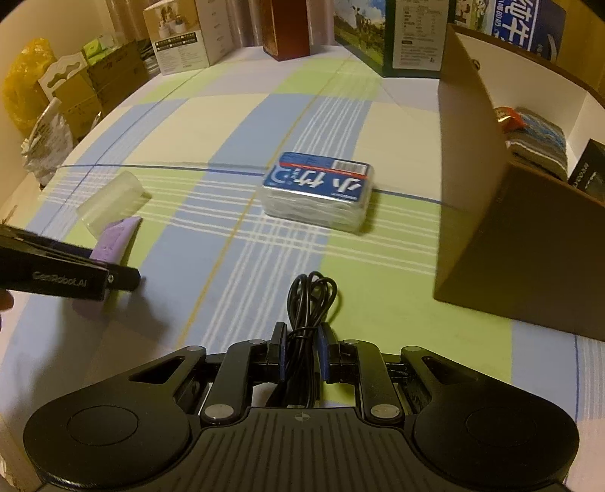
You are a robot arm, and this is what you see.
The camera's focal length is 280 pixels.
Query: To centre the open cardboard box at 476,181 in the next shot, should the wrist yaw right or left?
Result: right
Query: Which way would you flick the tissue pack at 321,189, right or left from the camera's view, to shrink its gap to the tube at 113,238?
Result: left
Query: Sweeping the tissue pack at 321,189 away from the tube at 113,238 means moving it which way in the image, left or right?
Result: right
